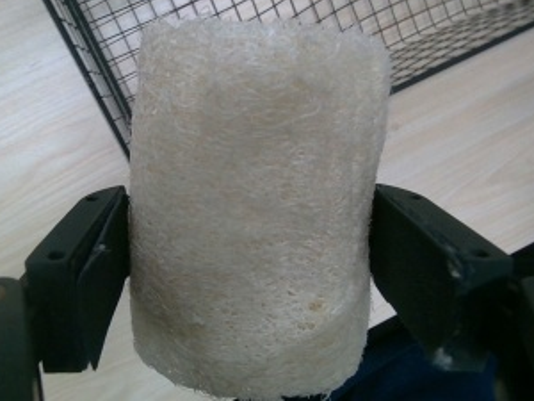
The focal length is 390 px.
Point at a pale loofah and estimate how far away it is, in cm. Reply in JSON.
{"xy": [253, 214], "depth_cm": 7.6}
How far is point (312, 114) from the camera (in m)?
0.072
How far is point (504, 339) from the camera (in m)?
0.065
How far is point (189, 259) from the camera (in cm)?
8.0
